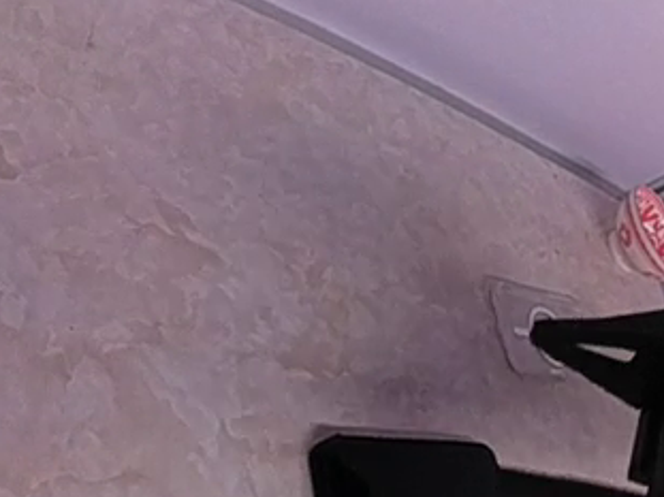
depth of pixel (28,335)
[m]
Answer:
Approximately 0.317 m
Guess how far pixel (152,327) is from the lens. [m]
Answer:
Approximately 0.364 m
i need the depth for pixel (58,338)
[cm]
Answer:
Approximately 32.7 cm
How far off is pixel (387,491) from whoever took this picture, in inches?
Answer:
Approximately 15.7 in
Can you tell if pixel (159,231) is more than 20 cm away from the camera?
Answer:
Yes
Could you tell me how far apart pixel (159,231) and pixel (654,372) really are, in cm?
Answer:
Approximately 26.2 cm
